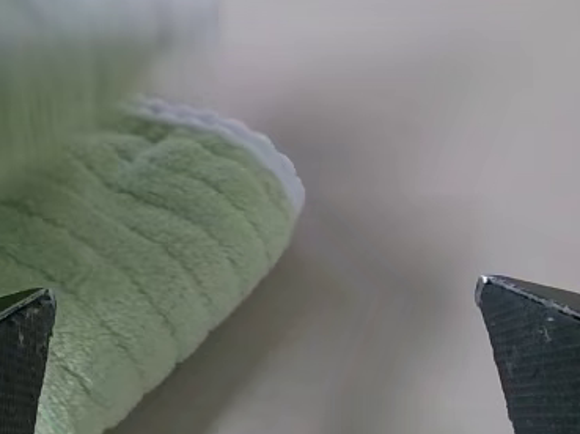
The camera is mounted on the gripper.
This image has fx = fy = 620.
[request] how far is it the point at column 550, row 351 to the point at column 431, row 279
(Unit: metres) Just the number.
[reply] 0.087
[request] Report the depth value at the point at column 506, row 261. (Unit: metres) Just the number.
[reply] 0.177
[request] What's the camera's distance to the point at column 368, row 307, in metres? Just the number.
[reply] 0.164
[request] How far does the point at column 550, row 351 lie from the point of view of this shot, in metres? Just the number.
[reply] 0.085
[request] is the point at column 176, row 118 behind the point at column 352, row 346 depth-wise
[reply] Yes
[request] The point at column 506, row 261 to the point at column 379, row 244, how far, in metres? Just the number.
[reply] 0.034
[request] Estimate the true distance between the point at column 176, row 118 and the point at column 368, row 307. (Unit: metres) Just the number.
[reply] 0.078
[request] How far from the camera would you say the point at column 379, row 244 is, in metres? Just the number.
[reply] 0.179
